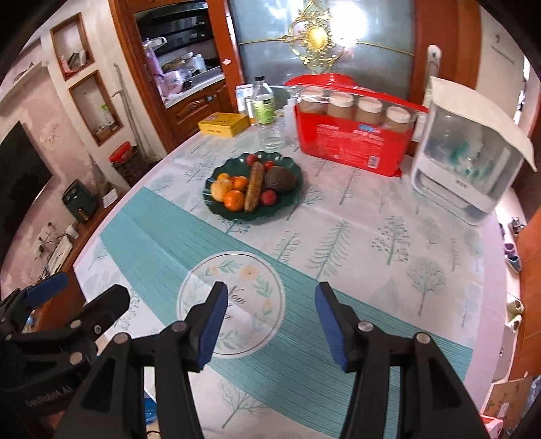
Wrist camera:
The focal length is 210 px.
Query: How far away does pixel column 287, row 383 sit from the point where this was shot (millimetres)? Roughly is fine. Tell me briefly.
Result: Roughly 256 millimeters.
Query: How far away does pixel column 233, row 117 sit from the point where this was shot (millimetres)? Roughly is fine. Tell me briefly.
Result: Roughly 670 millimeters.
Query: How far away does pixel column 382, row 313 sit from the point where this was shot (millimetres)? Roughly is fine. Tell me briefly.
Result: Roughly 296 millimeters.
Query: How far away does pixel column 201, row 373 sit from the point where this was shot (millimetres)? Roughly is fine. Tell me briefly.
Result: Roughly 274 millimeters.
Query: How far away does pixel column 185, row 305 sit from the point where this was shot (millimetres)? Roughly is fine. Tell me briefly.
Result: Roughly 349 millimeters.
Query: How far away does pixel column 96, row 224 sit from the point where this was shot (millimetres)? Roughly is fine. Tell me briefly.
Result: Roughly 1114 millimeters.
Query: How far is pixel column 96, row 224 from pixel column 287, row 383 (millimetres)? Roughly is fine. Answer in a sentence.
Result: That's roughly 1588 millimeters.
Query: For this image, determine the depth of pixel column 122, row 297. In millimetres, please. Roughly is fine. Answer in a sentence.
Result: I'd estimate 98 millimeters.
